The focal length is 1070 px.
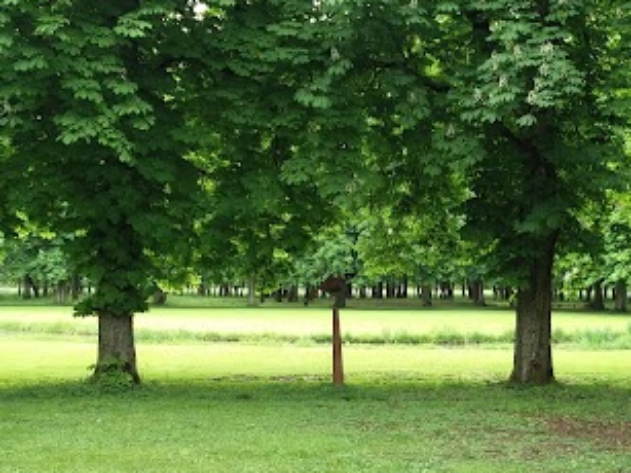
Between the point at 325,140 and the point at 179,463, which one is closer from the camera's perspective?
the point at 179,463

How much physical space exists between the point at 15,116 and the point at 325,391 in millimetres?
7703

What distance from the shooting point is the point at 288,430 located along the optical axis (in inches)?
609

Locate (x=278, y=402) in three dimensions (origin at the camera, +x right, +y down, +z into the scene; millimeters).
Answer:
(-659, 2981, 19307)

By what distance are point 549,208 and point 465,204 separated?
2.21 meters

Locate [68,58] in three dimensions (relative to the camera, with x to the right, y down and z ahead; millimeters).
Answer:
(-4039, -2918, 18117)

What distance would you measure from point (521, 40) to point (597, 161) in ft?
8.49

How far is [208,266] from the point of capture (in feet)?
77.7

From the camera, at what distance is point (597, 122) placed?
20.4 meters

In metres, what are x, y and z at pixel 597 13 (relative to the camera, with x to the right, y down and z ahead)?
(5.30, -4.20, 19.99)

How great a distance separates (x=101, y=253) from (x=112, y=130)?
11.6 ft

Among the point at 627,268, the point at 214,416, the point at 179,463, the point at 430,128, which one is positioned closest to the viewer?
the point at 179,463

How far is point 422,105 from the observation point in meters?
19.2

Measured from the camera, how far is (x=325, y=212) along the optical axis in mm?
22560

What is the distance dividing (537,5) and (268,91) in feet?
17.3

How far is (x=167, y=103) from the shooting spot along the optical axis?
67.0ft

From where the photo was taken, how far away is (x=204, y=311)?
7003 cm

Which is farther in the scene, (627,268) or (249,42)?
(627,268)

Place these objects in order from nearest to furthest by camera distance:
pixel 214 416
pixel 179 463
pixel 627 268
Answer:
pixel 179 463 < pixel 214 416 < pixel 627 268

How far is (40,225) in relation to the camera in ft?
67.6

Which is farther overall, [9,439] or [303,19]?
[303,19]

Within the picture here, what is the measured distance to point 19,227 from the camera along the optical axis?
76.2ft

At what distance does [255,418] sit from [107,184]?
583cm
